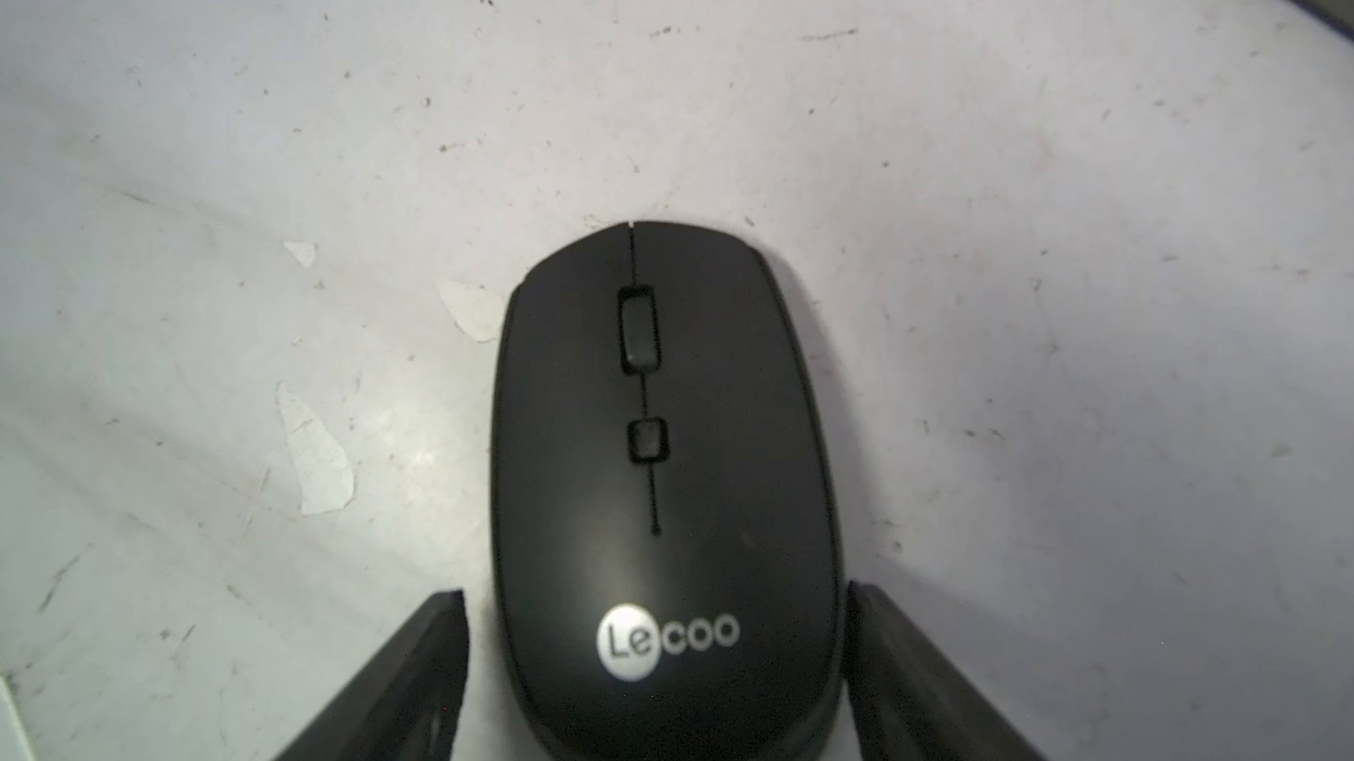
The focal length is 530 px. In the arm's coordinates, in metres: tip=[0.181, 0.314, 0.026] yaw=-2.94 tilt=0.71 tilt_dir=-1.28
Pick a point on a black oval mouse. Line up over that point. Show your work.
Black oval mouse: at (669, 571)
Where the gripper would land: (650, 618)
Offset right in the image ≈ 0.004 m
Offset up in the image ≈ 0.010 m
Image right, in the arm's axes = (cos(yaw), sin(yaw)) = (cos(-2.94), sin(-2.94)) = (-0.980, -0.200)
Image up, in the arm's axes = (-sin(yaw), cos(yaw)) = (0.200, -0.980)
Move = offset right · image right + offset up · image up = 0.004 · (-0.980, -0.200) + 0.010 · (0.200, -0.980) = (-0.002, -0.011) m
New position = tip + move = (0.181, 0.314) + (-0.002, -0.011) = (0.179, 0.303) m
Length of the move = √((-0.002)² + (-0.011)²) = 0.011 m
Lined up already (within 0.02 m)? 0.011 < 0.02, so yes
